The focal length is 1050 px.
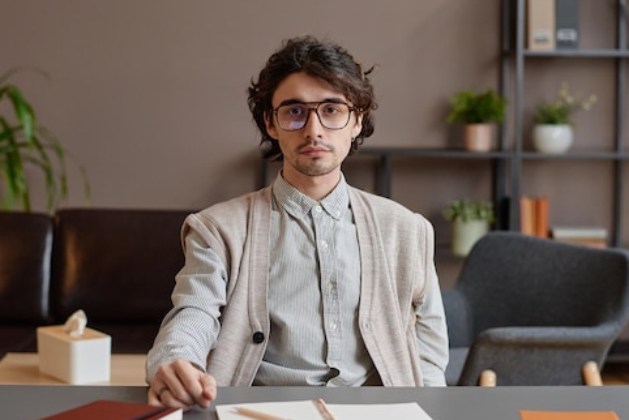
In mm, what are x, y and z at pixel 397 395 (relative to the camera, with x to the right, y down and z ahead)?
(127, 286, 1628)

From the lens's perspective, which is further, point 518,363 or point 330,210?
point 518,363

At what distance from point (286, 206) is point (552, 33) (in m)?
2.74

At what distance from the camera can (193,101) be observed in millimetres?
4622

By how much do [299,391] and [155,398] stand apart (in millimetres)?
222

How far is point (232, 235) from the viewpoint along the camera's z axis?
1.99 meters

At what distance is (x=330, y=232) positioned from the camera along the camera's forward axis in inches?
80.0

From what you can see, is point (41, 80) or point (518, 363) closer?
point (518, 363)

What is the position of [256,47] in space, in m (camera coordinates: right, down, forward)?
(-0.26, -0.71, 4.61)

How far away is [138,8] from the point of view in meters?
4.57

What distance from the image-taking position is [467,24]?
15.3 ft

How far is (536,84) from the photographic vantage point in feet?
15.5

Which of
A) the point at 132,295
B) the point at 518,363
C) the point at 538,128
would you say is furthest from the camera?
the point at 538,128

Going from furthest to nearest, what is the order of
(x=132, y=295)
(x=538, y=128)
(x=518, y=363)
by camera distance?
(x=538, y=128), (x=132, y=295), (x=518, y=363)

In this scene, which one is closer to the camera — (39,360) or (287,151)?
(287,151)

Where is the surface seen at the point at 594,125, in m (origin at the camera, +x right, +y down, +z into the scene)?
(1.26, -0.38, 4.75)

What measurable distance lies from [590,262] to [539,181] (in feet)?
5.55

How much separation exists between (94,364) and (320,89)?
1301mm

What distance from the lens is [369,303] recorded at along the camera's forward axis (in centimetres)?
198

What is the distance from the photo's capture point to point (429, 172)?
473cm

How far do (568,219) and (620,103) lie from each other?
0.57 metres

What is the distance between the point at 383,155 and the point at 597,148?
1.03 meters

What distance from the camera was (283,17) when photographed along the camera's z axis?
15.1ft
